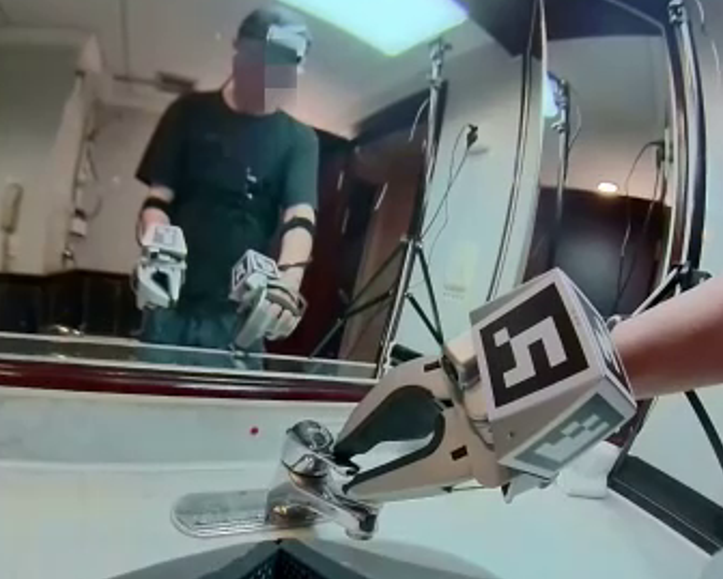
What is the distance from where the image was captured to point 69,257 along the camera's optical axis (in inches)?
59.26

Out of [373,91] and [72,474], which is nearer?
[72,474]

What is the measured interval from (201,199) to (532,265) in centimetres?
94.1

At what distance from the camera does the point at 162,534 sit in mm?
204

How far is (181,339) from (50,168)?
1.229m

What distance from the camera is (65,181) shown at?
1.351 metres

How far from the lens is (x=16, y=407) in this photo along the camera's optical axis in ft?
0.655

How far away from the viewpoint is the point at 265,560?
7.0 cm

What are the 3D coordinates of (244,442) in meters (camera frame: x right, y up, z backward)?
(-0.146, -0.193, -0.362)

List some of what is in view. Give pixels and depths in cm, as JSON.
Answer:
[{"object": "faucet", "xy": [306, 483], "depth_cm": 27.7}]

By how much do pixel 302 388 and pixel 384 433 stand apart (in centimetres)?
18.1

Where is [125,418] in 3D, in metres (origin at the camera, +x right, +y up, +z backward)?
(-0.257, -0.134, -0.274)

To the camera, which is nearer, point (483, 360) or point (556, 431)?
point (556, 431)

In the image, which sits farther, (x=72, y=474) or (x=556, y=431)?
(x=72, y=474)

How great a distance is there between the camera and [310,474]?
0.285 metres

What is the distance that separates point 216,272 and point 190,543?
0.772 meters

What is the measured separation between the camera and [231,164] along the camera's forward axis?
873 mm

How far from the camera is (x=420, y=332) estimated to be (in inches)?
47.13
